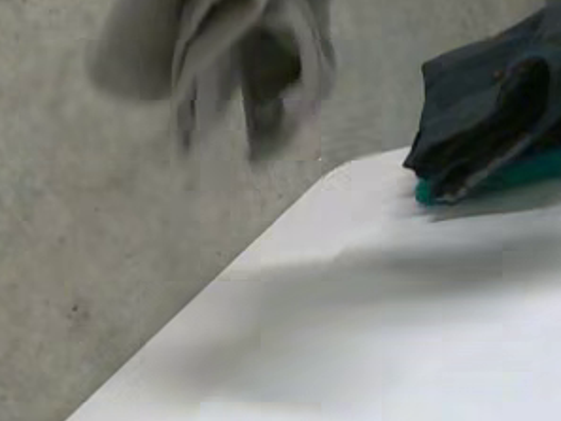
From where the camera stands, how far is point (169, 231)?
32.57 inches

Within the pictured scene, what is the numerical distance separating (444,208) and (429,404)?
28.1 centimetres

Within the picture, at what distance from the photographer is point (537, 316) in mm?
488

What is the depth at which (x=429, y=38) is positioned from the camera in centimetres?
127.0

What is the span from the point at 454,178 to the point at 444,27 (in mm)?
726

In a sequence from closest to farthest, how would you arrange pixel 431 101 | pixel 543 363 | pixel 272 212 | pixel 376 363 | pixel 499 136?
pixel 543 363 < pixel 376 363 < pixel 499 136 < pixel 431 101 < pixel 272 212

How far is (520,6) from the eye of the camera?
1541 mm

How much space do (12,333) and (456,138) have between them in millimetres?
437

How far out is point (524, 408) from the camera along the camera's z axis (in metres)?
0.42

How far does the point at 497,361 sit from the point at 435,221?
0.24m

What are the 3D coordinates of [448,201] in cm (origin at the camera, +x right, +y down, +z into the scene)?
(15.4, -1.0, 68.8)

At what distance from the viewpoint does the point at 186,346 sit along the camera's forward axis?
0.72m

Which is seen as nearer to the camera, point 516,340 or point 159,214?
point 516,340

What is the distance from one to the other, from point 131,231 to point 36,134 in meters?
0.14

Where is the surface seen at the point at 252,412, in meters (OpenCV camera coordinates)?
(-0.021, 0.145, 0.553)

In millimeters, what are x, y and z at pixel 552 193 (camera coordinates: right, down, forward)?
(228, -15, 627)

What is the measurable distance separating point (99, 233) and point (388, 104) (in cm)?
56.3

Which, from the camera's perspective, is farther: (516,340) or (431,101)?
(431,101)

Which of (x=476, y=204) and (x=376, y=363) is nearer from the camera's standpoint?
(x=376, y=363)

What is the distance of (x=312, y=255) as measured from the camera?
0.77 m

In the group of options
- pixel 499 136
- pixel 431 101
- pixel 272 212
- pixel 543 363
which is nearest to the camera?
pixel 543 363

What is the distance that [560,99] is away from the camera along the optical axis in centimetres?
58.8

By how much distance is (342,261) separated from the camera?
2.350ft
